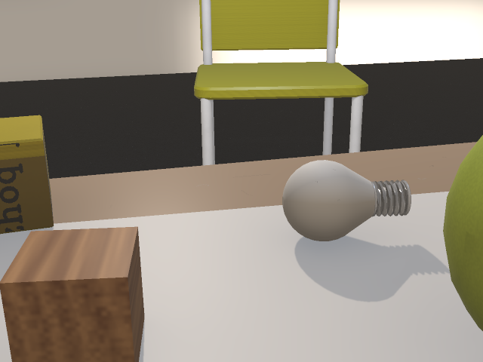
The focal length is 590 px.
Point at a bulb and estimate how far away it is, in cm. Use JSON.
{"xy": [338, 200], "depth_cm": 21.1}
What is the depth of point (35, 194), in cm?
23.6
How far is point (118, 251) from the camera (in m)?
0.154
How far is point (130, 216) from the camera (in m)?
0.254
